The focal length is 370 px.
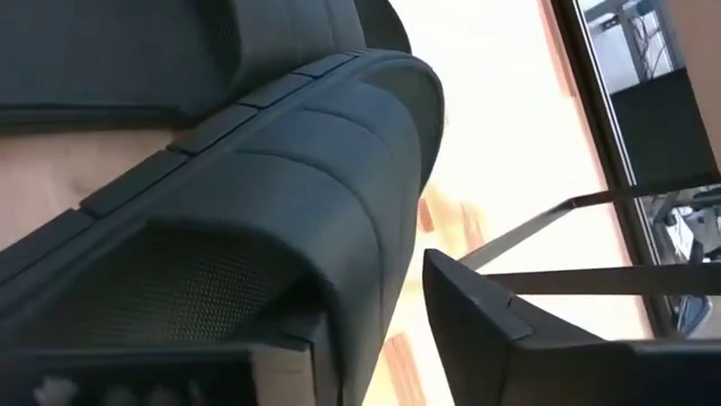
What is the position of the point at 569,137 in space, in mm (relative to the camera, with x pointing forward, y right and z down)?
(356, 206, -64)

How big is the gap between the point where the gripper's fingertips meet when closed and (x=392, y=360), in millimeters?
103

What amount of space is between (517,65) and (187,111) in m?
0.285

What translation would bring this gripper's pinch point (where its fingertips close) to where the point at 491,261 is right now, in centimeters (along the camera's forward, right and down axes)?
(14.4, 8.1, 2.2)

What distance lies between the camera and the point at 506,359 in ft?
0.204

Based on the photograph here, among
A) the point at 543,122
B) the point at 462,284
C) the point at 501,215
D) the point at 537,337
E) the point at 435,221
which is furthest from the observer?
the point at 543,122

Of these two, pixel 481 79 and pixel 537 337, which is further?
pixel 481 79

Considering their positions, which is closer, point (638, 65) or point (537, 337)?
point (537, 337)

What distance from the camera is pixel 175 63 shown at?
0.144 meters

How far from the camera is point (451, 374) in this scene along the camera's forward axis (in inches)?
3.36

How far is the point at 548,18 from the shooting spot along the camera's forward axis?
37.4 centimetres

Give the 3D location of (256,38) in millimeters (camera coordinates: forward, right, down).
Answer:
(143, -40, -64)

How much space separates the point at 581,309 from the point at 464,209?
0.167 metres

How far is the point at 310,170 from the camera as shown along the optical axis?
3.76 inches

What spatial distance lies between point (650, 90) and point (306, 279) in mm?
2623

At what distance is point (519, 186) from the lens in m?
0.290

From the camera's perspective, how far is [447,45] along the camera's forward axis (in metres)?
0.267

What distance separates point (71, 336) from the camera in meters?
0.076

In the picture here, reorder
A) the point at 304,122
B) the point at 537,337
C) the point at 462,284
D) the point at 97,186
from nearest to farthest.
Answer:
the point at 537,337 < the point at 462,284 < the point at 304,122 < the point at 97,186

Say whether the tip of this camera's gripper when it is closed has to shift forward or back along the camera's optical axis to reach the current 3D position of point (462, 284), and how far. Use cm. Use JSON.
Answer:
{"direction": "back", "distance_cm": 2.8}

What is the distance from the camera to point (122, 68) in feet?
0.445

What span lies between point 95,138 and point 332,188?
0.329 ft

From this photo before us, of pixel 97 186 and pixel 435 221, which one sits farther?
pixel 435 221

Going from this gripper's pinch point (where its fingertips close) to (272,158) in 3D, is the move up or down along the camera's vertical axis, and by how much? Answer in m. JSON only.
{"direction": "up", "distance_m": 0.030}

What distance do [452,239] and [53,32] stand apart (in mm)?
212

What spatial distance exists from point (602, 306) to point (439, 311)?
1.080 feet

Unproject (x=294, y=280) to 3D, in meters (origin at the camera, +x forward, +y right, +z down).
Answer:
(0.082, -0.014, 0.017)
